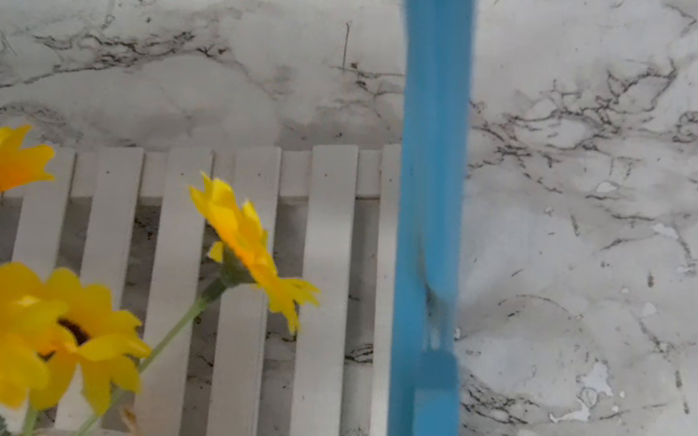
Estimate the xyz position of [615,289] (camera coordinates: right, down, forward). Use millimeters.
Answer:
(111, 28, 238)

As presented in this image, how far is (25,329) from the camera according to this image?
10.5 cm

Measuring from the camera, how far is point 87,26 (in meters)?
0.33

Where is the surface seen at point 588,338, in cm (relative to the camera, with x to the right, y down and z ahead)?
(9.8, 4.7, 23.1)

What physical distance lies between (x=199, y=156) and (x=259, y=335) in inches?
3.50

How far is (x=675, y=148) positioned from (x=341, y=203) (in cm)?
14.8

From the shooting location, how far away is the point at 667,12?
28.7 cm

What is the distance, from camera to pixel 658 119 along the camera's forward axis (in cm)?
26.6

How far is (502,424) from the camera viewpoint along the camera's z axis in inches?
8.78

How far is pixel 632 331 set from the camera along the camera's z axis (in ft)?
0.75

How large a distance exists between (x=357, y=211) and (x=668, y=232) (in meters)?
0.13

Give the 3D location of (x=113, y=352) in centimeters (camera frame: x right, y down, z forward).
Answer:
(-4.8, 2.7, 12.4)

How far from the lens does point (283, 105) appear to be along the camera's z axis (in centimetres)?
29.7

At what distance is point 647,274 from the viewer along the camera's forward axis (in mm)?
239

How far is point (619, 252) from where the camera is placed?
0.24 m

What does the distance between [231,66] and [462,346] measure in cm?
16.9
